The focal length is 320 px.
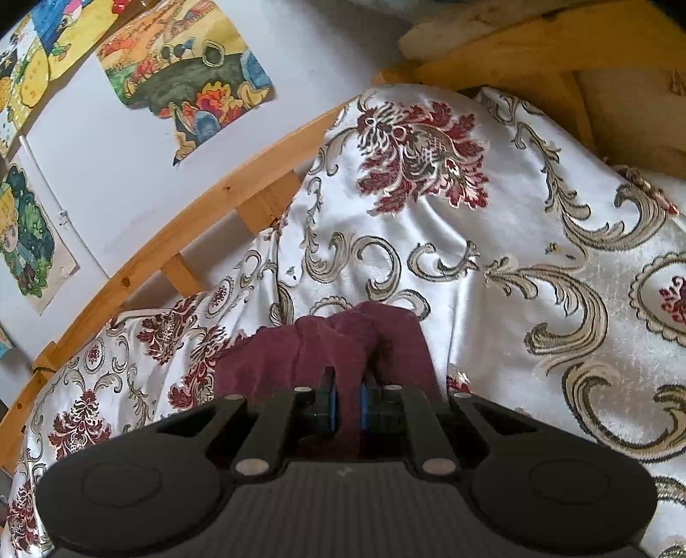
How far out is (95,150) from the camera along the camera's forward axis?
444 millimetres

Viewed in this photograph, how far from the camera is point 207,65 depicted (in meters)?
0.425

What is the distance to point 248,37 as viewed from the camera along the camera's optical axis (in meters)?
0.414

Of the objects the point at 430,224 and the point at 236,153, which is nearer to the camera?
the point at 430,224

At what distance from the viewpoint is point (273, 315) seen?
0.322 meters

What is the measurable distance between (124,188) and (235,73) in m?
0.312

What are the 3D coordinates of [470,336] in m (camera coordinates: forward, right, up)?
(0.162, 0.067, -0.020)

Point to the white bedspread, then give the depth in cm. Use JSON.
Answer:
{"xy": [492, 257], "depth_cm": 21.4}

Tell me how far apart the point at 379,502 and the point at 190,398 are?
0.373 meters

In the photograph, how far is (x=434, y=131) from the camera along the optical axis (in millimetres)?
280

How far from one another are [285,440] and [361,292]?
0.212 metres

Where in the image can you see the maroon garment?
(257, 364)

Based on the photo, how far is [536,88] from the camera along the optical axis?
210 mm

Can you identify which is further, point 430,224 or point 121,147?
point 121,147

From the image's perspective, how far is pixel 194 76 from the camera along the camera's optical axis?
43.0 centimetres

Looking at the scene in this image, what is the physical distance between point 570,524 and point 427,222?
9.24 inches

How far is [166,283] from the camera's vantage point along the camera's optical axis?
560 millimetres

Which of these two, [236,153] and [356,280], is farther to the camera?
[236,153]

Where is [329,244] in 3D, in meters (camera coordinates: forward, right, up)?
(0.333, -0.018, 0.057)
